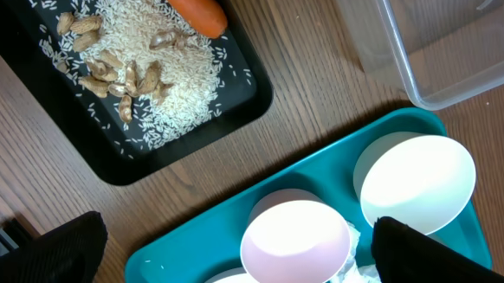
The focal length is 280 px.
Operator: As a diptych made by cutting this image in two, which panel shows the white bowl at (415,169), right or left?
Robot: Right
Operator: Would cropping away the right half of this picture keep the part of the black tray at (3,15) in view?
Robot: Yes
